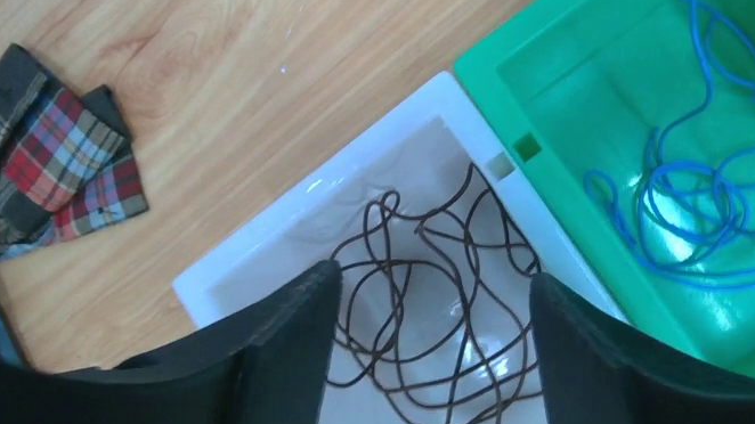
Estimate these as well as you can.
<question>If the plaid cloth at pixel x=42, y=184 slid sideways at a constant speed, which way, left or right, would get it out of the photo later?</question>
<answer>right</answer>
<question>Does hugging the left side of the frame give less or more clearance from the green bin at pixel x=579, y=75 than hugging the right side?</question>
<answer>more</answer>
